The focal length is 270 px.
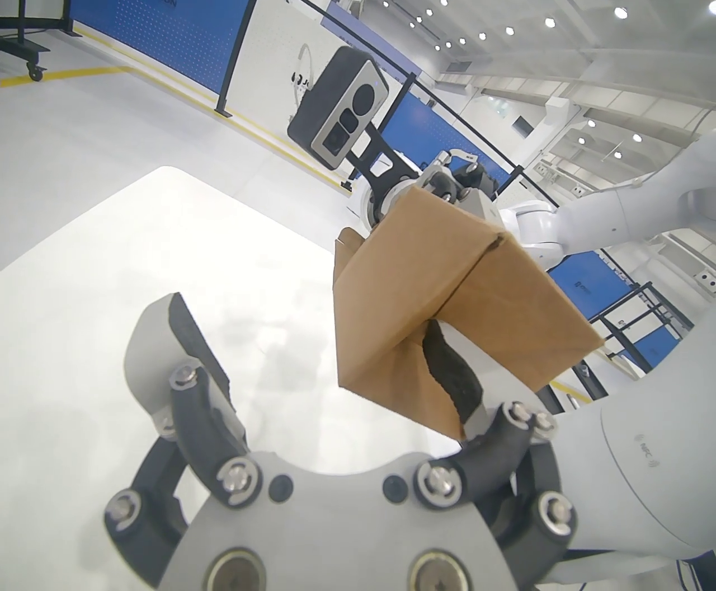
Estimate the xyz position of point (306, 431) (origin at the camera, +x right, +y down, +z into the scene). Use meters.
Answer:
(-0.045, 0.164, 0.334)

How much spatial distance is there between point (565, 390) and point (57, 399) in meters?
3.197

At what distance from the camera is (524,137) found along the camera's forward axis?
458.3 centimetres

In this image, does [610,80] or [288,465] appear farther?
[610,80]

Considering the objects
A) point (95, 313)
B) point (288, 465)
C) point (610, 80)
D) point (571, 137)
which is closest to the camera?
point (288, 465)

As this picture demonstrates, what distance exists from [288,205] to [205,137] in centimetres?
87.1

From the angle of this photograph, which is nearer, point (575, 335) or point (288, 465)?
point (288, 465)

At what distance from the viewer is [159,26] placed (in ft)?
6.854

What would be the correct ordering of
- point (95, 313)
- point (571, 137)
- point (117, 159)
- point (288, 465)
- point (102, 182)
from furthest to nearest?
point (571, 137)
point (117, 159)
point (102, 182)
point (95, 313)
point (288, 465)

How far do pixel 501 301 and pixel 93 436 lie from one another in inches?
12.67

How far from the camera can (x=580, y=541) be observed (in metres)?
0.325

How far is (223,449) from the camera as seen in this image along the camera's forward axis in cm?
6.3

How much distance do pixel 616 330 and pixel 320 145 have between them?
244.9 centimetres

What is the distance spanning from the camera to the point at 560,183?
4546 millimetres

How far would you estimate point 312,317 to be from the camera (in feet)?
1.558

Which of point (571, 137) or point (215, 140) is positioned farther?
point (571, 137)

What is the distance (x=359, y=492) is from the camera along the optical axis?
0.057m

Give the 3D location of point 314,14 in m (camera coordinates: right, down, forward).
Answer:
(-0.231, -2.375, 2.072)

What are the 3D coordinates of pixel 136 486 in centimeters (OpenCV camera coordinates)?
(-5.2, 4.7, 6.3)

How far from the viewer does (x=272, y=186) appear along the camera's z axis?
6.909ft

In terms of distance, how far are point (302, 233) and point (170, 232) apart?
59.55 inches

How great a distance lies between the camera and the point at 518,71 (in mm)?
4390

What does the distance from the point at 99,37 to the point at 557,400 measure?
16.763 ft
